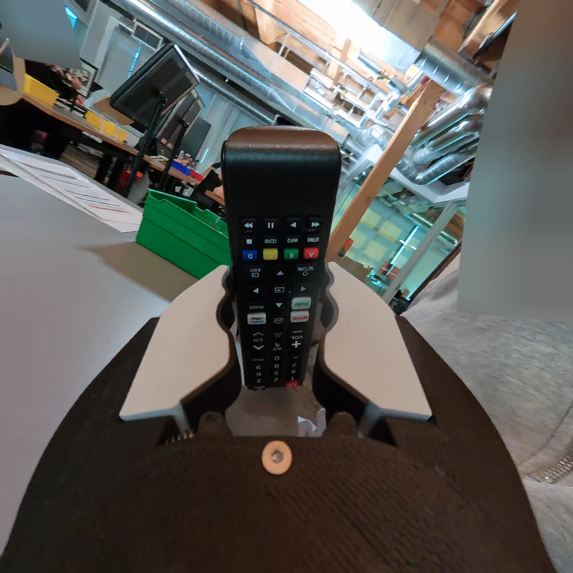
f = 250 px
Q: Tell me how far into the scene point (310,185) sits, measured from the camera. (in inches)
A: 3.8 inches
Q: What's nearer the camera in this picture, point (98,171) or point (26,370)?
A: point (26,370)
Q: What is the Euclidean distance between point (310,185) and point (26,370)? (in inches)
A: 8.9 inches
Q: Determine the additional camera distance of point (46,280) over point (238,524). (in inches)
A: 8.5 inches
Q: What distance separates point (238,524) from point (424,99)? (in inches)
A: 139.1 inches
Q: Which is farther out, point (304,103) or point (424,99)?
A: point (304,103)
